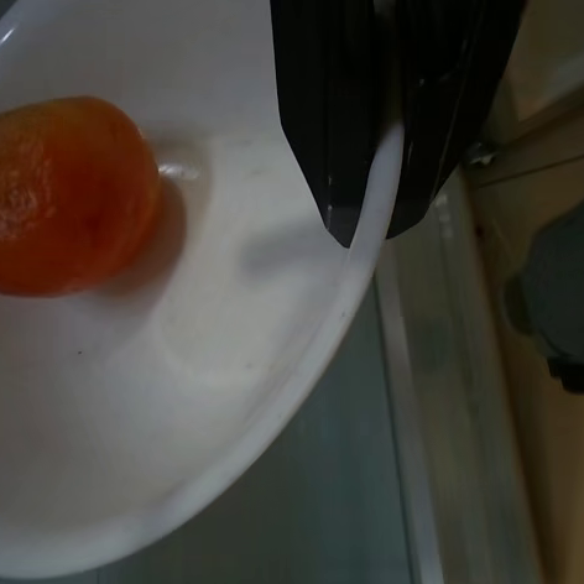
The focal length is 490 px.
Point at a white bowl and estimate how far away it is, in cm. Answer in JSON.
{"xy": [172, 408], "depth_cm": 13.2}
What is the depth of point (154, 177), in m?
0.146
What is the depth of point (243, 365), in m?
0.129
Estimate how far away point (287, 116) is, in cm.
7.2
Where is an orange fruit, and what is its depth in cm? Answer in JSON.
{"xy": [36, 197], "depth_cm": 11.6}
